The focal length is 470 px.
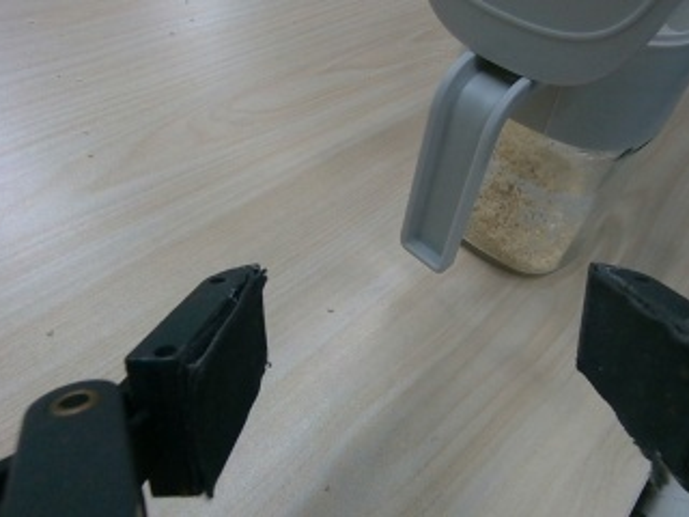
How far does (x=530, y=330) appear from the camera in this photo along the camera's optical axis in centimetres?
17.8

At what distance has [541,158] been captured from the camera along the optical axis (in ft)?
0.514

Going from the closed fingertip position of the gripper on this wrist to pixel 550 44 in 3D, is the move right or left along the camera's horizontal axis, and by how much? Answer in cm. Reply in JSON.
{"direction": "right", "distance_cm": 3.1}

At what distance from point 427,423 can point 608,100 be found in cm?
11.6

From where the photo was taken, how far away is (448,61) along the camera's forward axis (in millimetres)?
322

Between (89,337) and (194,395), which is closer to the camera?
(194,395)

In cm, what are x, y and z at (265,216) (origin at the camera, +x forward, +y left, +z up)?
(21.4, 3.5, 1.9)

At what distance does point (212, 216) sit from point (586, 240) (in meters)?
0.169

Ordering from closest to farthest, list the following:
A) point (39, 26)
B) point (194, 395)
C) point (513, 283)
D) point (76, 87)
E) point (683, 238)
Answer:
1. point (194, 395)
2. point (513, 283)
3. point (683, 238)
4. point (76, 87)
5. point (39, 26)

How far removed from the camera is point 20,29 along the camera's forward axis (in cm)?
31.6

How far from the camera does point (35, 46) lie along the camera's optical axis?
302mm

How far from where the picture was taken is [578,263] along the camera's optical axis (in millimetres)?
201

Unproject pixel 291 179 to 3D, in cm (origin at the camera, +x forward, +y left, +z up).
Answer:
(23.1, 2.5, 3.8)

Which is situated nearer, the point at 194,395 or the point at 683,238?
the point at 194,395

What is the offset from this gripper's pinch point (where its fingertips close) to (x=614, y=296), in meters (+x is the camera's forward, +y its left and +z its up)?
(-0.029, -0.030, -0.001)

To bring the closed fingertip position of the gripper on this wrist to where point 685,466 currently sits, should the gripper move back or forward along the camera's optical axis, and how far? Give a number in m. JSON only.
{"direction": "back", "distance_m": 0.046}

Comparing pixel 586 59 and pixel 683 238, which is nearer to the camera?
pixel 586 59

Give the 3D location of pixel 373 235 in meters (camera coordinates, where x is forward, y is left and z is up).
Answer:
(0.209, -0.014, 0.010)

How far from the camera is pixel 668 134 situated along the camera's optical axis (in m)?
0.275

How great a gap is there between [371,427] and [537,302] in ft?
0.285

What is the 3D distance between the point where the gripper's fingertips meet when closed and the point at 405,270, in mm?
86

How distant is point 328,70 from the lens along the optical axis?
304mm

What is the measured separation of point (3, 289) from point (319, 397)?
0.411 feet

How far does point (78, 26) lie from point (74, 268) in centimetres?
21.7

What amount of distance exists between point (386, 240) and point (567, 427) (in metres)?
0.103

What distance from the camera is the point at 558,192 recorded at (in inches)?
6.39

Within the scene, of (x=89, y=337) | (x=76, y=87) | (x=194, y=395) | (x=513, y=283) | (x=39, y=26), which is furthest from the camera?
(x=39, y=26)
